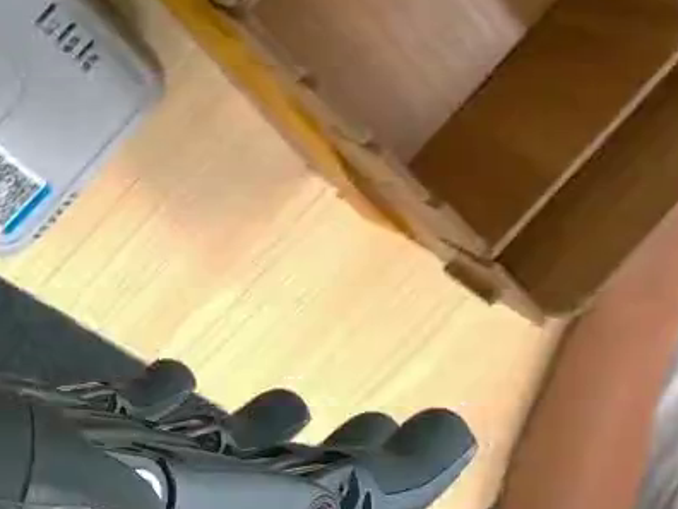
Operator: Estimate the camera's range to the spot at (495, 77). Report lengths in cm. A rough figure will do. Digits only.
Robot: 27
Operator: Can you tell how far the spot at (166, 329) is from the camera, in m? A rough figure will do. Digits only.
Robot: 0.34
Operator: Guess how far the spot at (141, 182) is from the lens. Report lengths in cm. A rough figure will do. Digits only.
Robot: 30
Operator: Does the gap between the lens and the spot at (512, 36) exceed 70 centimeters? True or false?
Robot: False.
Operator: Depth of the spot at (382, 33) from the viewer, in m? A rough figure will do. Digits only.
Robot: 0.26
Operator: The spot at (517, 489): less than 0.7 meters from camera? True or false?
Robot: True.
